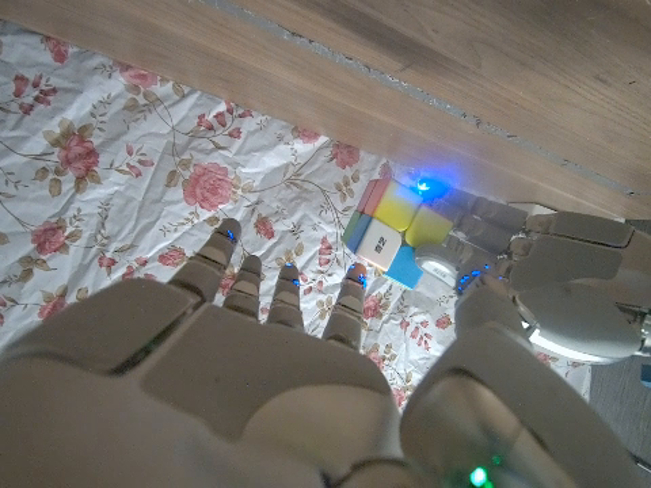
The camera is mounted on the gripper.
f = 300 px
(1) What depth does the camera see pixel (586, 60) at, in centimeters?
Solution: 24.6
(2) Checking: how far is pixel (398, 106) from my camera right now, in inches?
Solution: 15.6
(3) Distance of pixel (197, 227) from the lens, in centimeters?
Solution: 52.8
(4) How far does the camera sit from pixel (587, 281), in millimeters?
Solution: 195
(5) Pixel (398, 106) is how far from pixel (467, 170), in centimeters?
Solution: 26.7
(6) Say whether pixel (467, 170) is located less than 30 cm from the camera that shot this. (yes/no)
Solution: No
